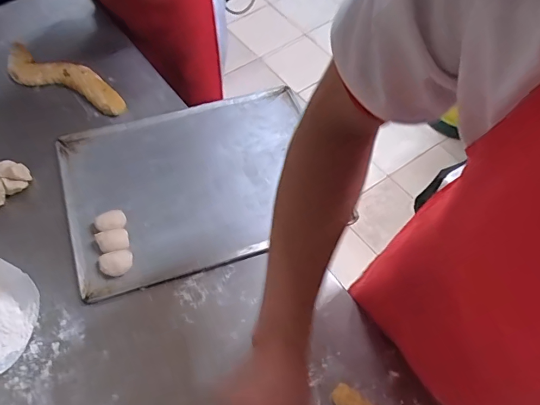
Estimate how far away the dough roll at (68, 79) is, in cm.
84.1
